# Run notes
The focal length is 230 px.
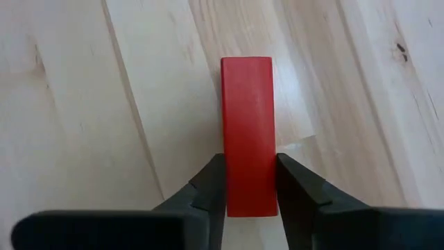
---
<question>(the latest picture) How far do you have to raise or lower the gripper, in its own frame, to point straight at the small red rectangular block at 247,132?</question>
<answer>Target offset 1.8 cm up.</answer>
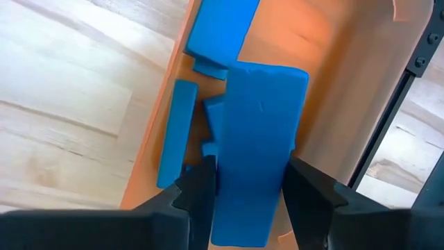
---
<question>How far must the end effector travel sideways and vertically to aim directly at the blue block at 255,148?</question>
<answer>0.2 cm right and 1.6 cm up.</answer>
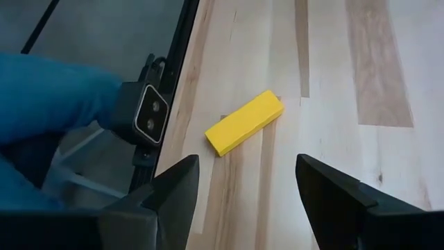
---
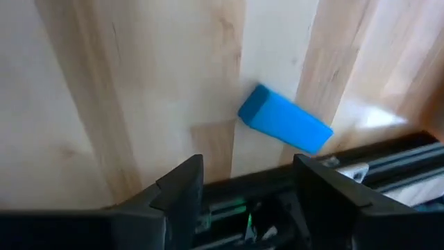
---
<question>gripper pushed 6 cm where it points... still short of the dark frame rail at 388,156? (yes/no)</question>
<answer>yes</answer>
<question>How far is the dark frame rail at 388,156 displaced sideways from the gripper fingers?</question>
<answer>14.5 cm right, roughly.</answer>
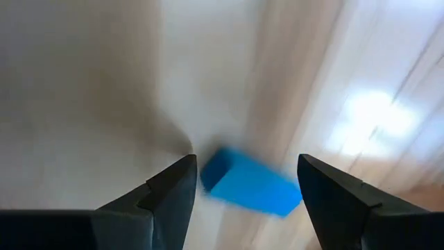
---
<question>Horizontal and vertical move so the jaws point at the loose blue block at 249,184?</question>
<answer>Move 0.3 cm right and 1.7 cm down.</answer>
